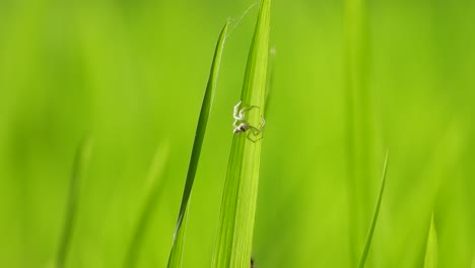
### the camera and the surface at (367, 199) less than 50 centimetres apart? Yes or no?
yes

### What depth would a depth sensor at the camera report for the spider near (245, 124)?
Maybe 29.8 centimetres.

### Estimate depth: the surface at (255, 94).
29.9 centimetres from the camera.

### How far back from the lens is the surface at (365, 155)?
It's roughly 36.2 centimetres from the lens.

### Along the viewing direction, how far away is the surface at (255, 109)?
The surface at (255, 109) sits about 30.1 centimetres away.

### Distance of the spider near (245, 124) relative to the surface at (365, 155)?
Around 7.8 centimetres.

